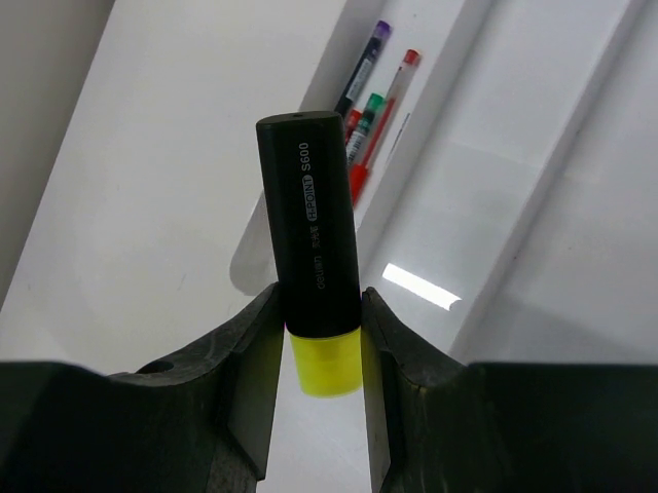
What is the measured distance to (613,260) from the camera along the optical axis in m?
0.20

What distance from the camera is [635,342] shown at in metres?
0.19

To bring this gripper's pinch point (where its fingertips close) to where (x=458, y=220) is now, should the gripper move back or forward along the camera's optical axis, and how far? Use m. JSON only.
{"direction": "forward", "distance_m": 0.091}

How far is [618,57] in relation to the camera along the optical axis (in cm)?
20.9

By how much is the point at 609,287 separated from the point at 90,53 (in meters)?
0.64

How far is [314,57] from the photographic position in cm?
31.7

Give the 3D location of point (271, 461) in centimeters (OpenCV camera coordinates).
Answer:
(-4.7, 15.6, 28.6)

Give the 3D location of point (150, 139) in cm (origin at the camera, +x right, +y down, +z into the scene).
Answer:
(-19.3, -10.8, 41.4)

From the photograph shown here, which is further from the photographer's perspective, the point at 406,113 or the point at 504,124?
the point at 406,113

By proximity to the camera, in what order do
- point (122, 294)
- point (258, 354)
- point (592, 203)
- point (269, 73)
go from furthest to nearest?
point (122, 294) → point (269, 73) → point (592, 203) → point (258, 354)

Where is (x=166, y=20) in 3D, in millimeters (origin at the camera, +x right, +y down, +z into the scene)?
(-185, -241, 430)

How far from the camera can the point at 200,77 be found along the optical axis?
0.39 metres

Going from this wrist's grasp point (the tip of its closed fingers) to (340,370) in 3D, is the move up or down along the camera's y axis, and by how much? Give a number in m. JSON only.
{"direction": "down", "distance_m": 0.027}

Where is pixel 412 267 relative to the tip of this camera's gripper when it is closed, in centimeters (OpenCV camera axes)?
(5.2, -0.4, 10.1)

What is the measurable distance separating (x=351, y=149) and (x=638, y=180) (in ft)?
0.54

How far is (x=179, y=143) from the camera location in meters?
0.39

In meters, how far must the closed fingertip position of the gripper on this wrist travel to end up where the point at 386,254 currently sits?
0.12

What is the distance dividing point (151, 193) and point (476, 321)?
0.33 meters

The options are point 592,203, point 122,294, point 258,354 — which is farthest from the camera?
point 122,294

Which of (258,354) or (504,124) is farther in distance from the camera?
(504,124)

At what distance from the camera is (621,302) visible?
0.19 metres

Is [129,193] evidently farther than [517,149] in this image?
Yes

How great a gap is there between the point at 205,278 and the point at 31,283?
0.31 metres

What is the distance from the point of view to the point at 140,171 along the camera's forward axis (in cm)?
41.6

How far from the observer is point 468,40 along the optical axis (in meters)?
0.25

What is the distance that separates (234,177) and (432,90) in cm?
17.7

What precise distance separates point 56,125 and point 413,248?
53.9 cm
